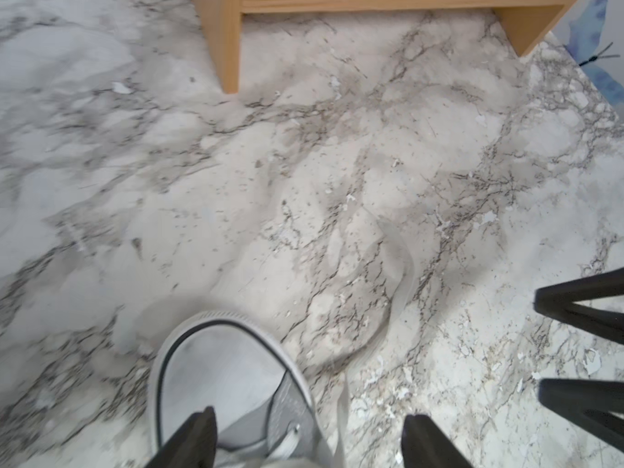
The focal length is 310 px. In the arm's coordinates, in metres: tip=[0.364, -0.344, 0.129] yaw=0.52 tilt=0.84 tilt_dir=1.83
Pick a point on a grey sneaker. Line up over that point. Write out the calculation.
Grey sneaker: pixel (223, 367)
Where the gripper would land: (269, 402)
Error right in the picture ≈ -0.025 m
Error up in the picture ≈ 0.017 m
Picture right, in the arm's axes = (cos(yaw), sin(yaw)) = (cos(0.52), sin(0.52)) = (0.868, 0.497)
Picture up, in the arm's axes = (-sin(yaw), cos(yaw)) = (-0.497, 0.868)
Move = error right × picture right + error up × picture up = -0.025 × (0.868, 0.497) + 0.017 × (-0.497, 0.868) = (-0.030, 0.002) m
New position = tip + move = (0.364, -0.344) + (-0.030, 0.002) = (0.334, -0.342) m
Length of the move = √((-0.030)² + 0.002²) = 0.030 m
Lined up before moving (within 0.02 m)? 0.030 ≥ 0.02, so no
